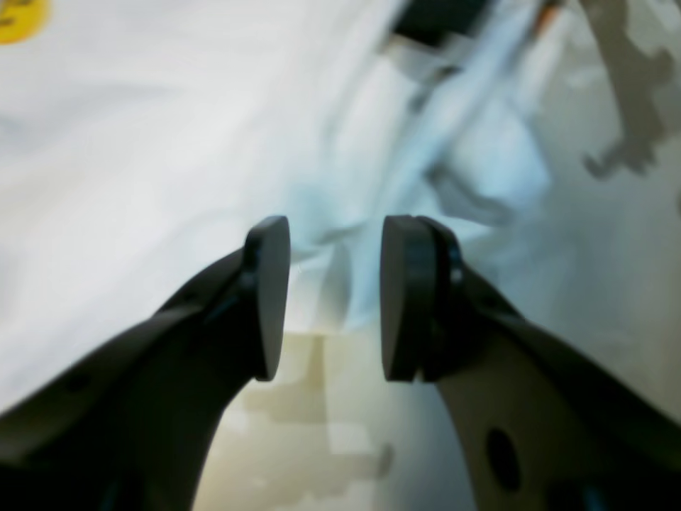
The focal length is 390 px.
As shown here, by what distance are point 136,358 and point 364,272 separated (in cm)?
13.0

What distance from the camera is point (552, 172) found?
0.20m

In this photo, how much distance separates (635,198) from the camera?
201mm

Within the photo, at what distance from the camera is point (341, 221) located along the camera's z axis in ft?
0.61

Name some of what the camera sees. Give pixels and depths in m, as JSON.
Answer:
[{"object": "t-shirt", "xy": [102, 177], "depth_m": 0.176}]

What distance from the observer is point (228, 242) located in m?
0.18

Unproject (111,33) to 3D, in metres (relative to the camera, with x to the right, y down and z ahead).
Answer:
(-0.102, -0.099, 0.174)

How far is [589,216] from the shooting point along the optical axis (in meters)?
0.20

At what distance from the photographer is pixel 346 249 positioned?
0.610 feet

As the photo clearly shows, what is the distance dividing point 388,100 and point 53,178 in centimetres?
15.7

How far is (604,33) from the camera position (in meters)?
0.20

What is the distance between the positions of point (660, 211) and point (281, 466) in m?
0.24

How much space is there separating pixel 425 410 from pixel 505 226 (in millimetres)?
102

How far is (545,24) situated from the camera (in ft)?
0.64

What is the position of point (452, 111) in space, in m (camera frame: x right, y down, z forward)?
(0.055, -0.070, 0.187)
